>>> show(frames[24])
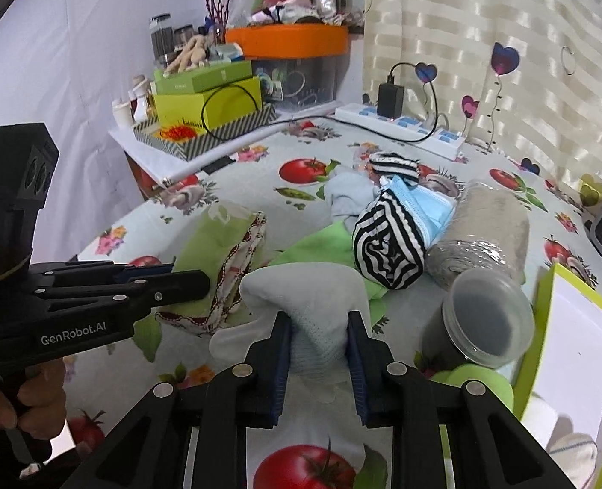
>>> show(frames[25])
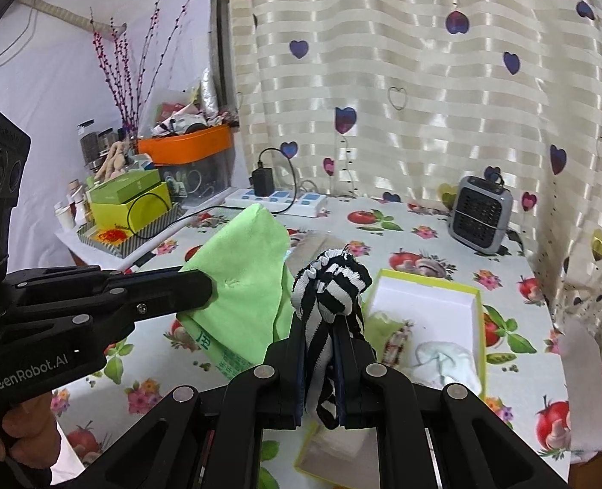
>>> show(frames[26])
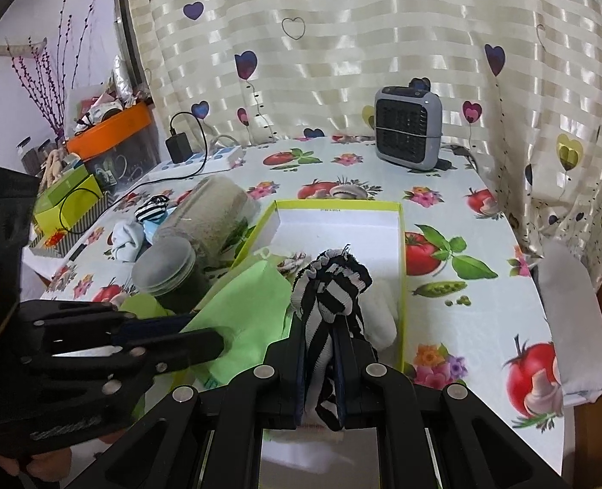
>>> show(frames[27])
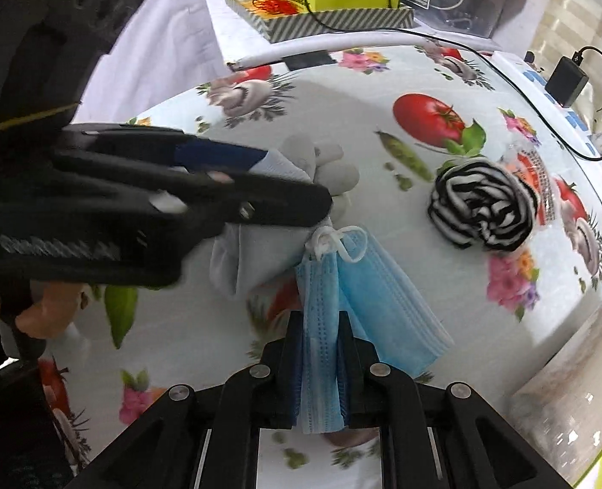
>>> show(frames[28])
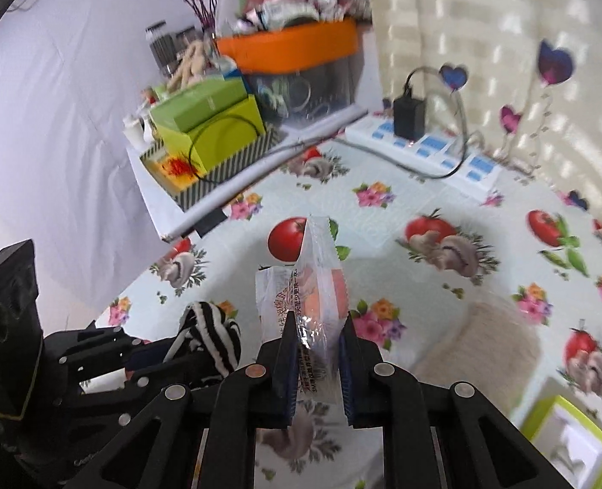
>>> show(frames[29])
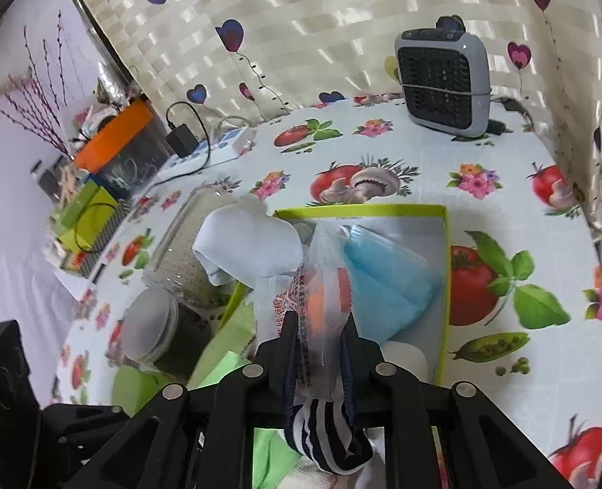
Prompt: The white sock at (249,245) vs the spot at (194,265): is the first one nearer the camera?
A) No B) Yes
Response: B

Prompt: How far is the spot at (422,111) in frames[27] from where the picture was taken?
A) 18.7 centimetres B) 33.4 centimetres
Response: A

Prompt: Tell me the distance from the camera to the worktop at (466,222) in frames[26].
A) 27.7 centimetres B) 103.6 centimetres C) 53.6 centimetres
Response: A

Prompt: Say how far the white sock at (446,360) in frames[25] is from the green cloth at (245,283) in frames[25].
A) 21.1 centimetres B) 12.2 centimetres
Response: A

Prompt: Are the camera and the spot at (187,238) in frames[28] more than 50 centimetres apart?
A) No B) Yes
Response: A

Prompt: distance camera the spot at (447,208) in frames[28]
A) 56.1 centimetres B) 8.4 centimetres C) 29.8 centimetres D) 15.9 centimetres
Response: C

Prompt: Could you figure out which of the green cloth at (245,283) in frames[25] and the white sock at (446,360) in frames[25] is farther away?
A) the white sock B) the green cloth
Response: A

